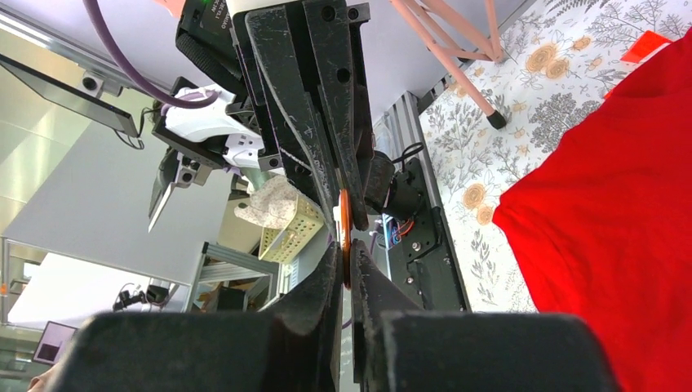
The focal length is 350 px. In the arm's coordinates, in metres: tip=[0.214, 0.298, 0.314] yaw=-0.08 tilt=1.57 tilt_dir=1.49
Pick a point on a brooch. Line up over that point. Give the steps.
Brooch: at (345, 233)
Where the gripper would land: (651, 361)
Error right in the picture: about 0.009 m, after correcting for the viewing angle (in raw pixels, the point is left of the landing spot)
Error up in the picture: about -0.003 m
Picture right, in the arm's axes = (cos(yaw), sin(yaw)) = (cos(-0.08), sin(-0.08)) = (0.997, -0.080)
Picture up, in the arm's axes = (-sin(yaw), cos(yaw)) = (0.080, 0.997)
Move = error right * picture right + error up * picture up = 0.009 * (0.997, -0.080) + (-0.003) * (0.080, 0.997) = (0.009, -0.004) m
New position = tip + move = (0.214, 0.298) + (0.009, -0.004) = (0.223, 0.294) m
Distance to move = sqrt(0.009^2 + (-0.004)^2) = 0.010 m
Lined up already (within 0.02 m)? 0.010 < 0.02, so yes
